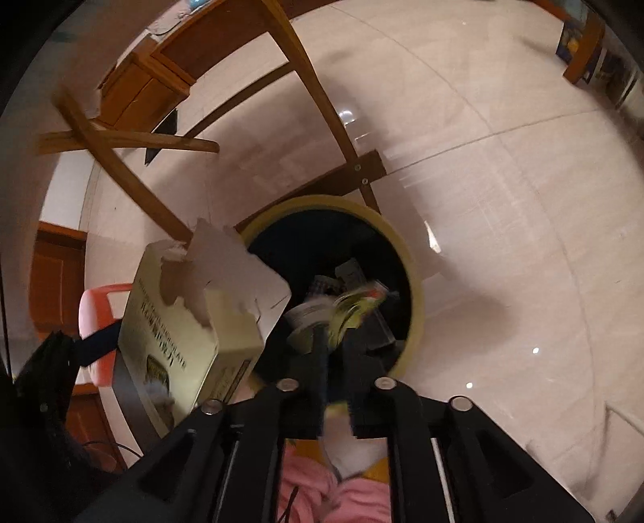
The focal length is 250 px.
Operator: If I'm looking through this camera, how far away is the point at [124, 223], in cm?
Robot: 91.9
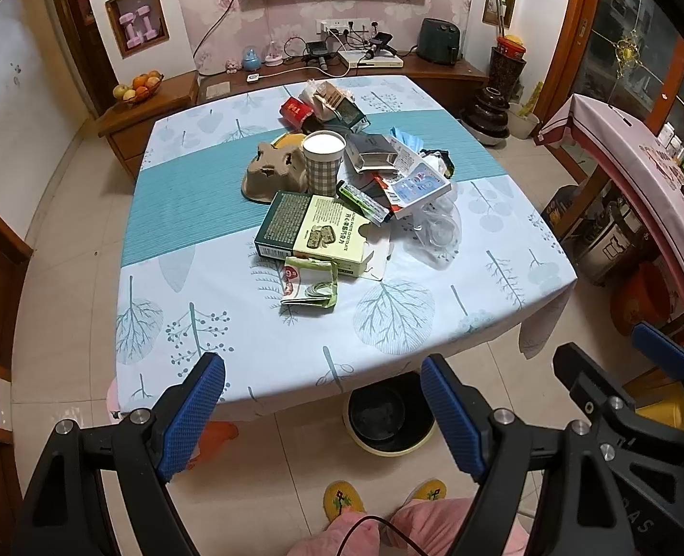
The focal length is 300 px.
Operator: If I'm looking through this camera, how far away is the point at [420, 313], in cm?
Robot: 33.6
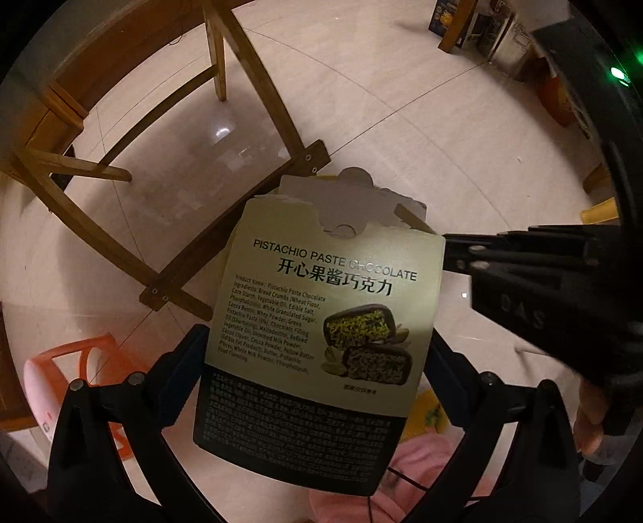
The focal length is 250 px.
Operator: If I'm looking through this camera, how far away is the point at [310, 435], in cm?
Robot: 8.6
